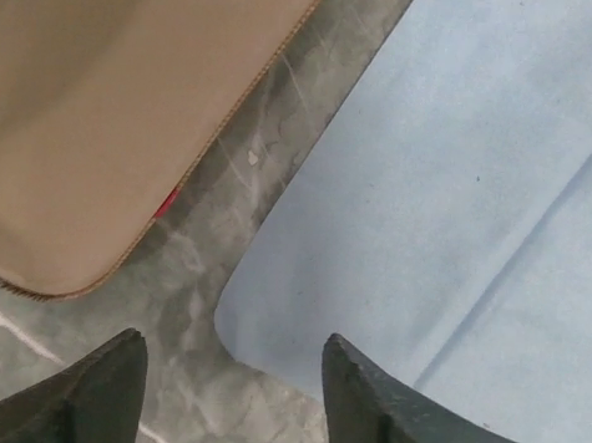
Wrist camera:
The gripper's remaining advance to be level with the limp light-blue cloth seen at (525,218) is 3.2 cm.
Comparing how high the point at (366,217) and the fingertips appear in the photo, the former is higher.
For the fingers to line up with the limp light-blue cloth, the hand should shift 8.5 cm to the right.
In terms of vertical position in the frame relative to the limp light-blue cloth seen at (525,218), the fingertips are further down.
